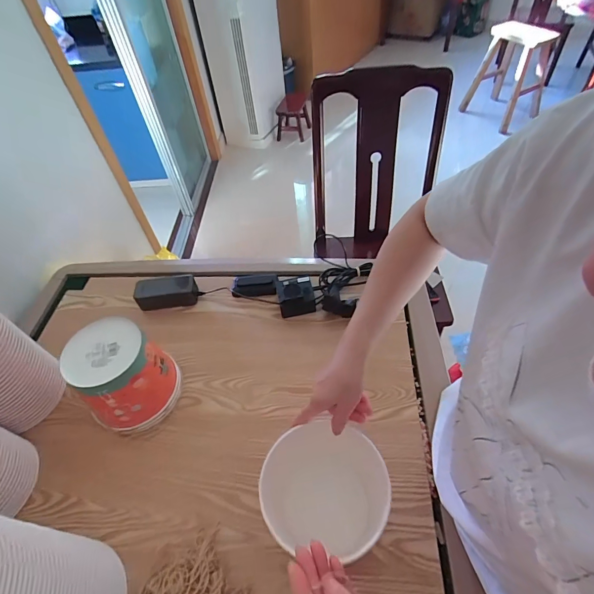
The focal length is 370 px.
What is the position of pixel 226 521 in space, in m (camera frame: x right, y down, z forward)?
(-0.109, 0.344, 0.566)

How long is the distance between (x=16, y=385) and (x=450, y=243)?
2.371 ft

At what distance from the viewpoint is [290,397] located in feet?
2.257

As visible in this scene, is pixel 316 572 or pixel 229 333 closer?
pixel 316 572

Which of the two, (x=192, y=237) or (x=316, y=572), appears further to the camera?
(x=192, y=237)

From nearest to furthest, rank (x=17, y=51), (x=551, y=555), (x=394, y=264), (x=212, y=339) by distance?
(x=551, y=555)
(x=394, y=264)
(x=212, y=339)
(x=17, y=51)

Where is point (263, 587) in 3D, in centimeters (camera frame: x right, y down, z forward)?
(-4.7, 40.1, 50.9)

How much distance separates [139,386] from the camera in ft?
1.988

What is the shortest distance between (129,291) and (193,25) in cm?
204.9

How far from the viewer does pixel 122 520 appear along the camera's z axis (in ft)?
1.897

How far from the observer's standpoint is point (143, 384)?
0.609 metres

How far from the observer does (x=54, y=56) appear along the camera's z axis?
45.25 inches

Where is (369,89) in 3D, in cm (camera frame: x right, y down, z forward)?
(21.2, -60.7, 108.3)

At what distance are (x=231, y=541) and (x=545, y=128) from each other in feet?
2.068

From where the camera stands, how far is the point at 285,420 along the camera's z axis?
25.81 inches

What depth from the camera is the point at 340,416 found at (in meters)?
0.474

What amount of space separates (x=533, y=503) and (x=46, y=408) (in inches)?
30.12

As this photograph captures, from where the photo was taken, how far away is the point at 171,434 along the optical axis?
652 millimetres

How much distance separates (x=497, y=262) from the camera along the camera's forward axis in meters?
0.355

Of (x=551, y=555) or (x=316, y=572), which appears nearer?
(x=551, y=555)

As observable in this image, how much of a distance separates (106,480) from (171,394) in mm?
165

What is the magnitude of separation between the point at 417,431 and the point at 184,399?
0.427 metres

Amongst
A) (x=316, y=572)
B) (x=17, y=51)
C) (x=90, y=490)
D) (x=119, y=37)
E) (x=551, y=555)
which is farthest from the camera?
(x=119, y=37)
